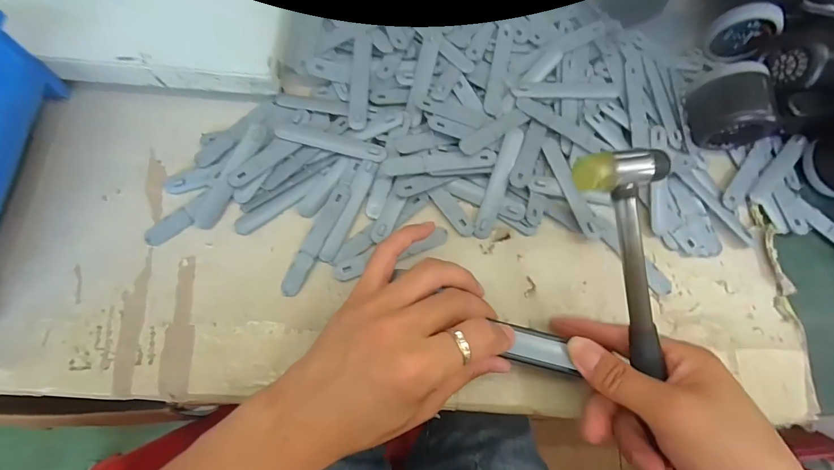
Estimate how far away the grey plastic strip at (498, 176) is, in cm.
32.4
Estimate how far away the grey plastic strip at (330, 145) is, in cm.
32.8
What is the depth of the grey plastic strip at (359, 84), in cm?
34.0
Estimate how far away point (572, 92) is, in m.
0.35
